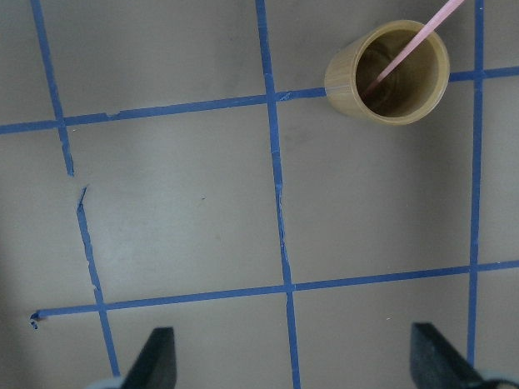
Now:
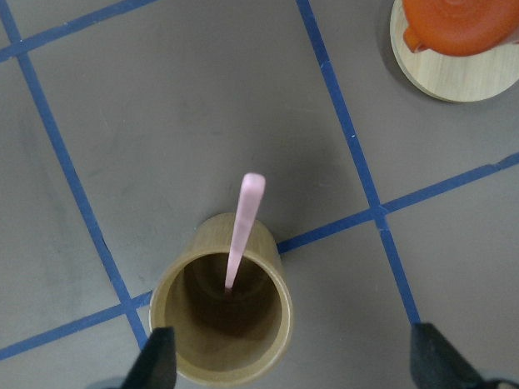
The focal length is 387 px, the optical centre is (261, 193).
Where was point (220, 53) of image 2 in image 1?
out of view
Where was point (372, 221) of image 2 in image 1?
[472, 81]
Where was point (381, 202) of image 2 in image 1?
[484, 68]
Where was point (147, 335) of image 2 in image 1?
[278, 125]
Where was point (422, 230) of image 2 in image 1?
[506, 99]
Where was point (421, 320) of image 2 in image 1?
[481, 168]
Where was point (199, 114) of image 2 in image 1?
out of view
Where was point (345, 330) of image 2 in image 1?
[424, 160]
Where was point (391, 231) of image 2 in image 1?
[483, 92]
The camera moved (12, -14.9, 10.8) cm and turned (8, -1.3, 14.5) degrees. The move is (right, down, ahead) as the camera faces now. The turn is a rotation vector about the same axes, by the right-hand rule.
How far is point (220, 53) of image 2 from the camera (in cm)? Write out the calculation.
In image 1: out of view, so can't triangulate
Depth ≈ 32.8 cm
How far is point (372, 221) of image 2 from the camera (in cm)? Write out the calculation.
In image 1: (472, 81)
Lens distortion: small
Without the rotation = (472, 81) rotated by (-8, 1.3, -14.5) degrees = (448, 88)
Parallax in y = 88 − 221 = -133 px
Pixels from centre = 88 − 193 = -105 px
Depth = (focal length × move down − pixels from centre × move ahead) / parallax = (387 × (-14.9) − (-105) × 10.8) / (-133) = (-5766.3 − (-1134)) / (-133) = -4632.3 / (-133) = 34.8 cm
